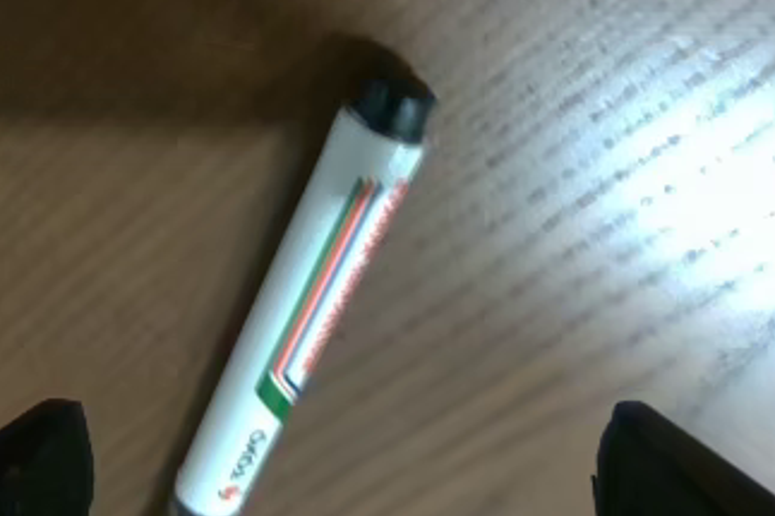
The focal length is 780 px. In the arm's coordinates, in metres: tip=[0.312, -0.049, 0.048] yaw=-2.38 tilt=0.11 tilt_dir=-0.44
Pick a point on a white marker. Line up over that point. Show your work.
White marker: pixel (370, 154)
Where the gripper would land: (342, 271)
Error right in the picture ≈ 0.004 m
Error up in the picture ≈ 0.022 m
Picture right, in the arm's axes = (cos(yaw), sin(yaw)) = (cos(-2.38), sin(-2.38)) = (-0.724, -0.690)
Picture up, in the arm's axes = (-sin(yaw), cos(yaw)) = (0.690, -0.724)
Move = error right * picture right + error up * picture up = 0.004 * (-0.724, -0.690) + 0.022 * (0.690, -0.724) = (0.012, -0.019) m
Goal = tip + move = (0.312, -0.049) + (0.012, -0.019) = (0.324, -0.068) m
Length of the move = sqrt(0.012^2 + (-0.019)^2) = 0.022 m
Lined up before moving (within 0.02 m)? 0.022 >= 0.02, so no
